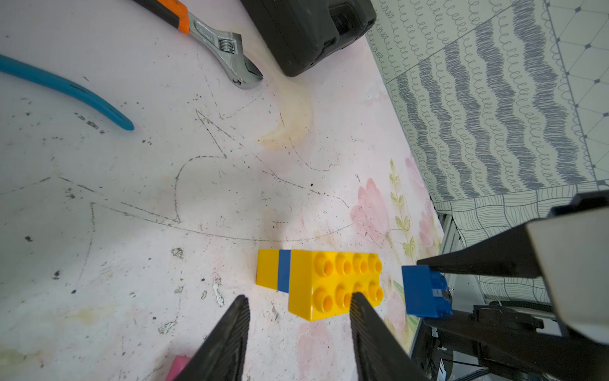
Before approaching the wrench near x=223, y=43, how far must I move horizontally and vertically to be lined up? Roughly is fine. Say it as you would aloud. Left: eight centimetres, up: eleven centimetres.
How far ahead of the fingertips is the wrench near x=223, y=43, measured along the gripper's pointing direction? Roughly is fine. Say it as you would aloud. Twenty-one centimetres.
